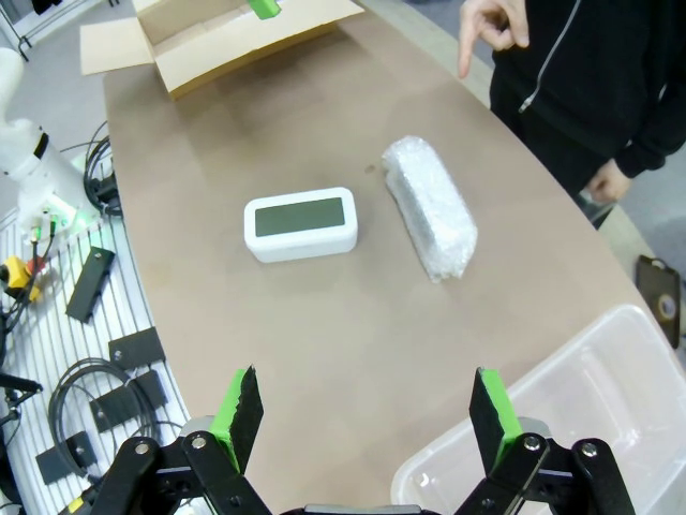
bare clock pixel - (x=301, y=224)
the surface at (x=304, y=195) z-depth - 0.432 m
